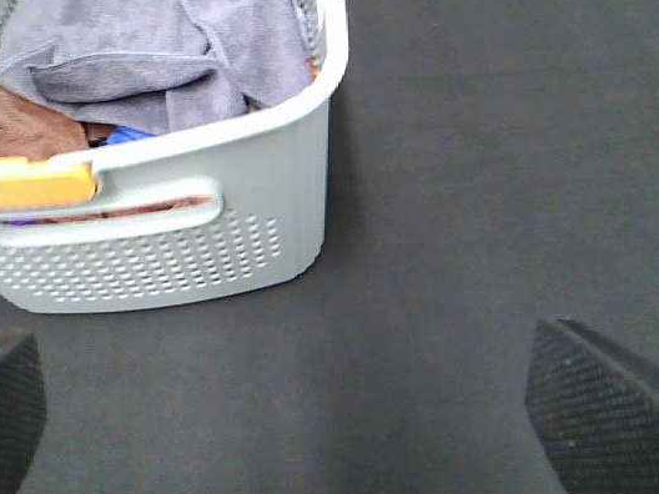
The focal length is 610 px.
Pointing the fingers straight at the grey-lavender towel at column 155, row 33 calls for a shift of 3.7 inches to the left and 1.1 inches up.
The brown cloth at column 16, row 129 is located 15.2 inches from the end effector's fingertips.
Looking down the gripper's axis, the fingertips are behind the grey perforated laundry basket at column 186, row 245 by 8.6 inches.
